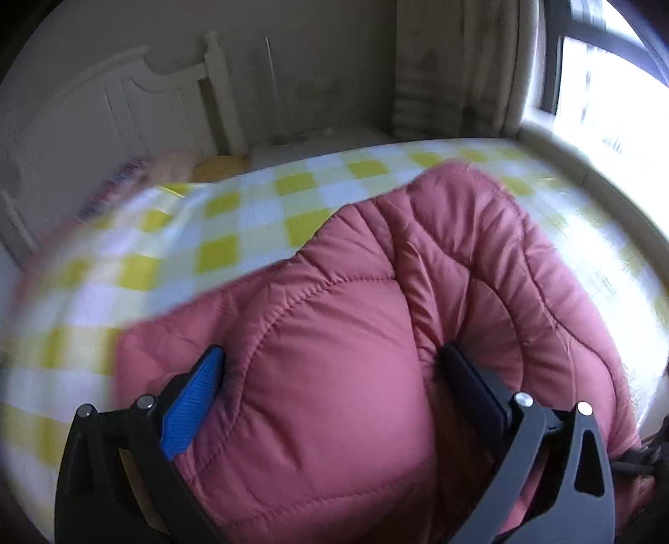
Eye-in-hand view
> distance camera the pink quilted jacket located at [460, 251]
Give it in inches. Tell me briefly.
5.3 in.
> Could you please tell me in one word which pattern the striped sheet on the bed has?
Checked
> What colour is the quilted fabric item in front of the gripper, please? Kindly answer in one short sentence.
The quilted item is pink.
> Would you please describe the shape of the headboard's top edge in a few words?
Curved, rising to a post
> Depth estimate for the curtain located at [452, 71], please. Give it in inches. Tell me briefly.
Close to 22.6 in.
